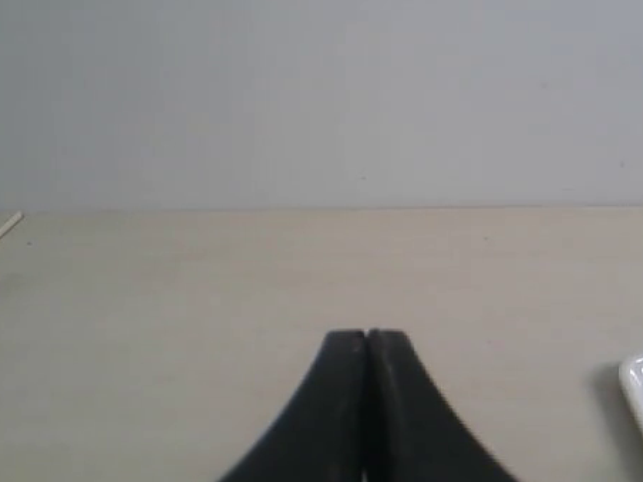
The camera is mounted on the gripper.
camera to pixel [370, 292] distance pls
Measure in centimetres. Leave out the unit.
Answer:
57.7
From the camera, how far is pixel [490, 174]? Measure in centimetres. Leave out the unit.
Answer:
70.4
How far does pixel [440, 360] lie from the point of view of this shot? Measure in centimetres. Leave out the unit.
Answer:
48.8
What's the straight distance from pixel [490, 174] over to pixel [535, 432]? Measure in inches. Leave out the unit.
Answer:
13.4
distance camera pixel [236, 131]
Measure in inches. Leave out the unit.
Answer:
27.6
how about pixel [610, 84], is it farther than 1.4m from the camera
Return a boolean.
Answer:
false
